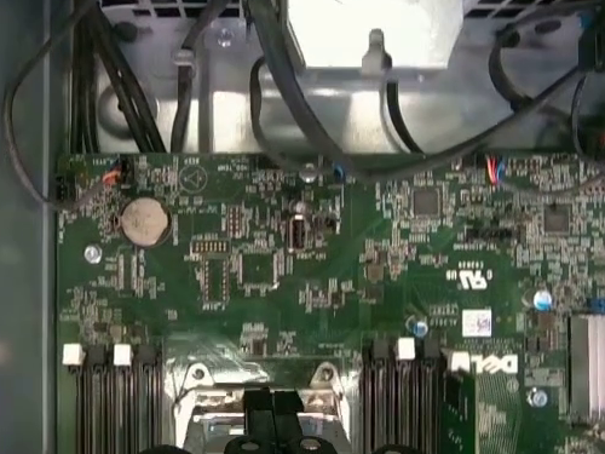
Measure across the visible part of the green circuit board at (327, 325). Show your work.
Actual span ≈ 22.7 cm
Edges: (58, 325), (568, 325)
Span in pixels = 568 − 58 = 510 px
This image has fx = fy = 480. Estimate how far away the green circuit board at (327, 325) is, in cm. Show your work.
Distance = focal length × actual span ÷ span in pixels = 480 × 22.7 ÷ 510 = 21.4 cm
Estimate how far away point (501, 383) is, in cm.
21.1
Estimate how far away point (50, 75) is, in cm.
20.9
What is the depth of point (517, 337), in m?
0.211
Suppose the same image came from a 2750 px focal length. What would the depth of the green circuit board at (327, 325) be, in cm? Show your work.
Distance = focal length × actual span ÷ span in pixels = 2750 × 22.7 ÷ 510 = 122.4 cm
